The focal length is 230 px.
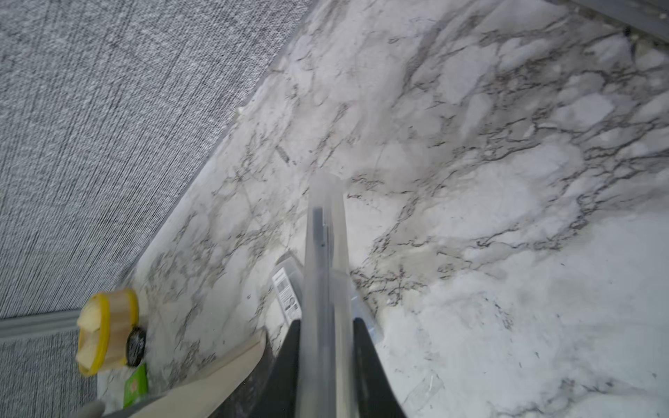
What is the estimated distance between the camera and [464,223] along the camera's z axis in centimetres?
21.2

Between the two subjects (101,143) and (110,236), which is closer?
(101,143)

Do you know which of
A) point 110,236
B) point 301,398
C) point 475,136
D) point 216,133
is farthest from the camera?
point 110,236

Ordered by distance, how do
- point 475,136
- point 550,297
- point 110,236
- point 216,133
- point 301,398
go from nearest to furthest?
point 301,398 < point 550,297 < point 475,136 < point 216,133 < point 110,236

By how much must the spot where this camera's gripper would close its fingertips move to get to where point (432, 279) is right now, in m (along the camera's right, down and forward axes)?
(0.098, 0.015, 0.124)

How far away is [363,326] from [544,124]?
0.222 metres

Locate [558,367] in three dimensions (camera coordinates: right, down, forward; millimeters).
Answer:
(163, 107, 165)

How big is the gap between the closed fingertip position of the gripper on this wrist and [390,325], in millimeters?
162

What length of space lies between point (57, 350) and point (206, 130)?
0.725 metres

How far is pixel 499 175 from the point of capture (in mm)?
205

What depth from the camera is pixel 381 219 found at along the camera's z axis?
258mm

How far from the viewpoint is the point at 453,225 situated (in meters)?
0.217

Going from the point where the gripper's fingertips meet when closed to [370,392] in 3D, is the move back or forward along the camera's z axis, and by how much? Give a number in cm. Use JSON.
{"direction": "back", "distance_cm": 2.9}

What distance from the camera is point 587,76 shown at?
0.184 meters

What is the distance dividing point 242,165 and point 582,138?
16.93 inches

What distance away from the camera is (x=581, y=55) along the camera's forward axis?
0.189 meters

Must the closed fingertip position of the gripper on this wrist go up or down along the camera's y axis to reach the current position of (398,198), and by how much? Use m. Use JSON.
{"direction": "up", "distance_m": 0.057}

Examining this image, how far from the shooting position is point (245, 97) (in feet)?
1.381

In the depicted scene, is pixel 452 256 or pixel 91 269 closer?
pixel 452 256

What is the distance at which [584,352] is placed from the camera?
0.522 ft

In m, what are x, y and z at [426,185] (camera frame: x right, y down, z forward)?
(0.101, -0.018, 0.238)

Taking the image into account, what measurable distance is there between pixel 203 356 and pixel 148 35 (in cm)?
46.1

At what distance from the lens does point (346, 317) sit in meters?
0.089

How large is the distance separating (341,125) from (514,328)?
0.262 meters

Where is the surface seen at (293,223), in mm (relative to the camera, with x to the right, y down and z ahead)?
(-48, 25, 330)

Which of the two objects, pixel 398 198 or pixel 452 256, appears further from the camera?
pixel 398 198

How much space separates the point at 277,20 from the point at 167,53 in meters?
0.168
